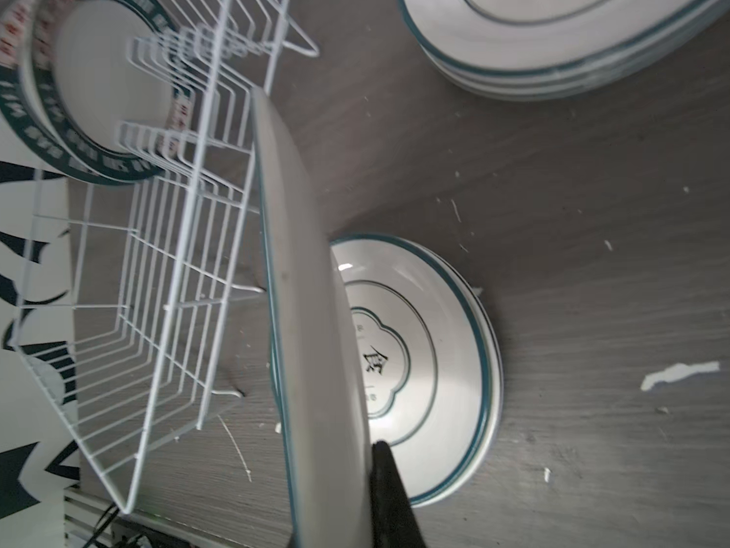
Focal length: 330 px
Q1. Need depth of the surface at [686, 217] from the camera. I need it in m. Tell me briefly.
A1. The surface at [686, 217] is at a depth of 0.178 metres.

Q2. depth of the surface at [603, 469]
I need it in m. Use a full sentence.
A2. The picture puts the surface at [603, 469] at a depth of 0.194 metres.

Q3. Depth order question: does the surface at [367, 531] come after the surface at [718, 31] going away from the camera? True or false?
A3. false

Q4. Is the surface at [547, 382] less than 0.09 metres out from the lens? True or false?
A4. false

Q5. Compare the depth of the surface at [551, 378] and the surface at [10, 144]; which is closer to the camera? Use a full sentence.
A5. Depth-wise, of the surface at [551, 378] and the surface at [10, 144], the nearer is the surface at [551, 378].

Q6. Tell me the distance between the surface at [718, 31] and the surface at [10, 144]. I need it in m. Use a full sentence.
A6. The actual distance between the surface at [718, 31] and the surface at [10, 144] is close to 0.963 metres.

